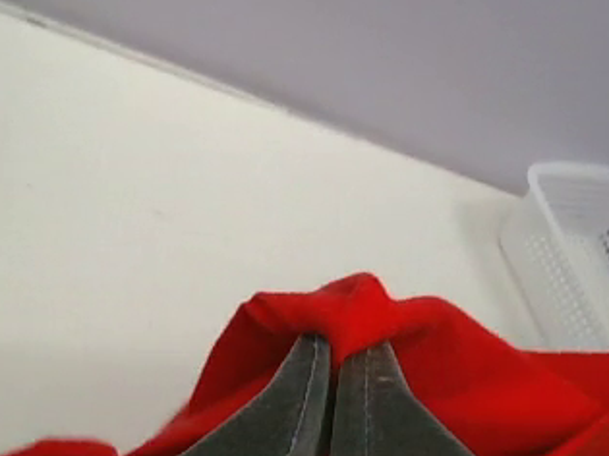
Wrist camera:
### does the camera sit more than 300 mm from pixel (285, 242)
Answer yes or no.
Yes.

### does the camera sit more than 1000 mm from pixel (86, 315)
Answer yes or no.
No.

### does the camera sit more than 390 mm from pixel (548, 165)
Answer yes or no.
Yes.

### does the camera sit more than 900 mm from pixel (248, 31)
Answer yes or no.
No.

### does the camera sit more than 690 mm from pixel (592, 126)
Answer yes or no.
Yes.

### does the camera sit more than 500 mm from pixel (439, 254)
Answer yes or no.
Yes.

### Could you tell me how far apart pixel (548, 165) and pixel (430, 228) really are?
161 mm.

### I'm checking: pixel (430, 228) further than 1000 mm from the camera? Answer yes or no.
No.

